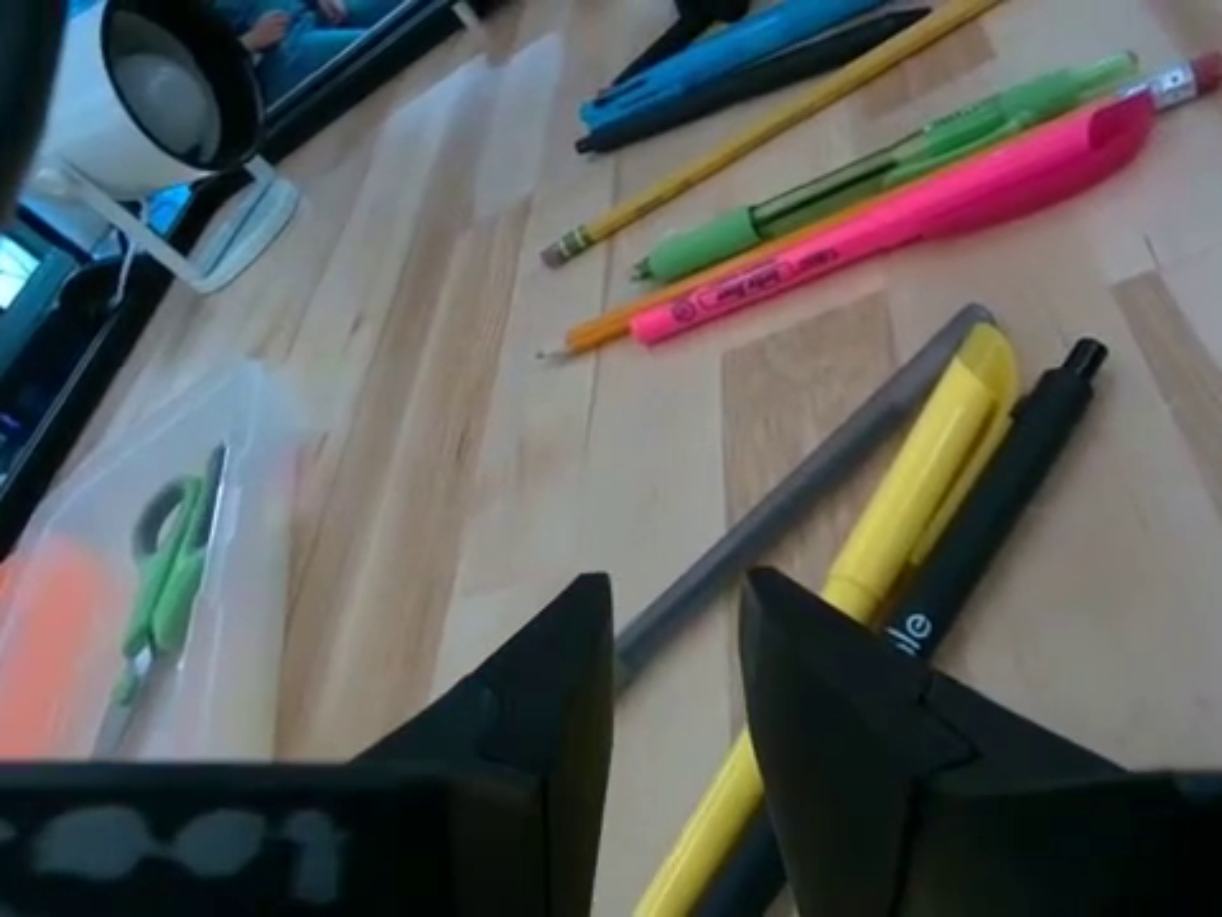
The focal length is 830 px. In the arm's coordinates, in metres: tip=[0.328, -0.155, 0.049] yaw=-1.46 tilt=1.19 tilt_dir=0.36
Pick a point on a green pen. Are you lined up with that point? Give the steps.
Green pen: pixel (882, 166)
Going straight down, the gripper lands at: (837, 772)
Offset right in the image: about 0.049 m
Offset up in the image: about 0.151 m
Image right, in the arm's axes = (cos(yaw), sin(yaw)) = (cos(-1.46), sin(-1.46)) = (0.111, -0.994)
Image up, in the arm's axes = (-sin(yaw), cos(yaw)) = (0.994, 0.111)
Move = offset right * image right + offset up * image up = 0.049 * (0.111, -0.994) + 0.151 * (0.994, 0.111) = (0.156, -0.032) m
Target = tip + move = (0.328, -0.155) + (0.156, -0.032) = (0.484, -0.187) m
Distance to move = sqrt(0.156^2 + (-0.032)^2) = 0.159 m
Lined up (within 0.02 m)? 0.159 >= 0.02, so no
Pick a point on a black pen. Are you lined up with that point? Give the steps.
Black pen: pixel (1009, 497)
Going straight down, the gripper lands at: (837, 772)
Offset right in the image: about 0.043 m
Offset up in the image: about 0.037 m
Image right, in the arm's axes = (cos(yaw), sin(yaw)) = (cos(-1.46), sin(-1.46)) = (0.111, -0.994)
Image up, in the arm's axes = (-sin(yaw), cos(yaw)) = (0.994, 0.111)
Move = offset right * image right + offset up * image up = 0.043 * (0.111, -0.994) + 0.037 * (0.994, 0.111) = (0.042, -0.039) m
Target = tip + move = (0.328, -0.155) + (0.042, -0.039) = (0.370, -0.194) m
Distance to move = sqrt(0.042^2 + (-0.039)^2) = 0.057 m
Lined up (within 0.02 m)? 0.057 >= 0.02, so no
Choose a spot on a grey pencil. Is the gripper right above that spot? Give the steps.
Grey pencil: pixel (808, 485)
Going straight down, the gripper lands at: (837, 772)
Offset right in the image: about 0.008 m (as if seen from straight overhead; perspective puts the point's pixel left of the landing spot)
Offset up in the image: about 0.061 m
Image right, in the arm's axes = (cos(yaw), sin(yaw)) = (cos(-1.46), sin(-1.46)) = (0.111, -0.994)
Image up, in the arm's axes = (-sin(yaw), cos(yaw)) = (0.994, 0.111)
Move = offset right * image right + offset up * image up = 0.008 * (0.111, -0.994) + 0.061 * (0.994, 0.111) = (0.062, -0.001) m
Target = tip + move = (0.328, -0.155) + (0.062, -0.001) = (0.390, -0.156) m
Distance to move = sqrt(0.062^2 + (-0.001)^2) = 0.062 m
Lined up (within 0.02 m)? 0.062 >= 0.02, so no
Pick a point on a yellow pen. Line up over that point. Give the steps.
Yellow pen: pixel (905, 485)
Going straight down, the gripper lands at: (837, 772)
Offset right in the image: about 0.027 m
Offset up in the image: about 0.046 m
Image right, in the arm's axes = (cos(yaw), sin(yaw)) = (cos(-1.46), sin(-1.46)) = (0.111, -0.994)
Image up, in the arm's axes = (-sin(yaw), cos(yaw)) = (0.994, 0.111)
Move = offset right * image right + offset up * image up = 0.027 * (0.111, -0.994) + 0.046 * (0.994, 0.111) = (0.049, -0.022) m
Target = tip + move = (0.328, -0.155) + (0.049, -0.022) = (0.377, -0.177) m
Distance to move = sqrt(0.049^2 + (-0.022)^2) = 0.054 m
Lined up before the move (within 0.02 m)? 0.054 >= 0.02, so no
